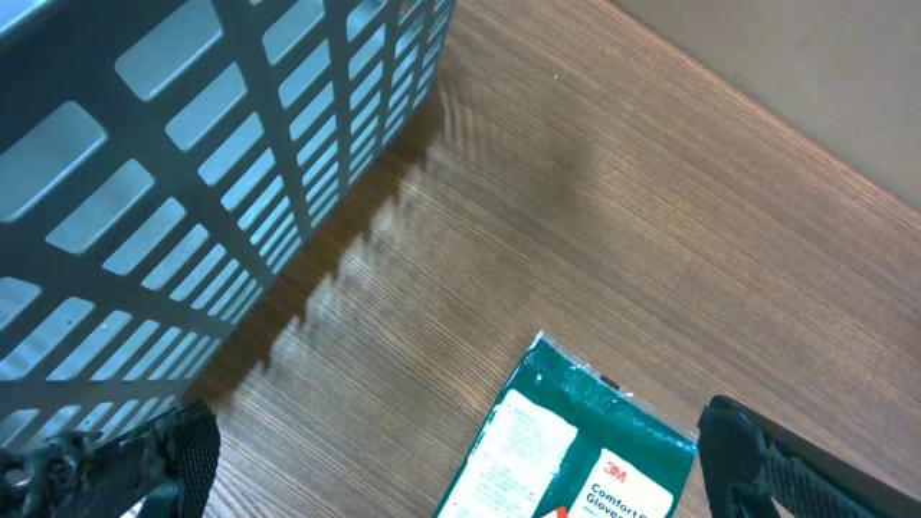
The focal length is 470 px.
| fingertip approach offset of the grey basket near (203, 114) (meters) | 0.061 |
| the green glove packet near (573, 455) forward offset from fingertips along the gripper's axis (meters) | 0.144 |
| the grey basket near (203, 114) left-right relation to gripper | left |
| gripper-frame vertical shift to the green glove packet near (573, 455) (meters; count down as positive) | 0.173 |
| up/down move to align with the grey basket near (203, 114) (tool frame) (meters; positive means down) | -0.052 |
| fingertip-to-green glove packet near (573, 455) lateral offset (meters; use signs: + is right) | 0.072 |
